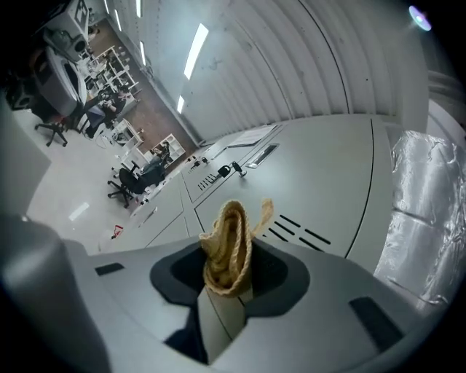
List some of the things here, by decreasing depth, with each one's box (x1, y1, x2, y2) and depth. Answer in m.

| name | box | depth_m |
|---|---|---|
| white shelf | [144, 134, 186, 168] | 4.659 |
| white paper sheet | [228, 125, 277, 147] | 0.444 |

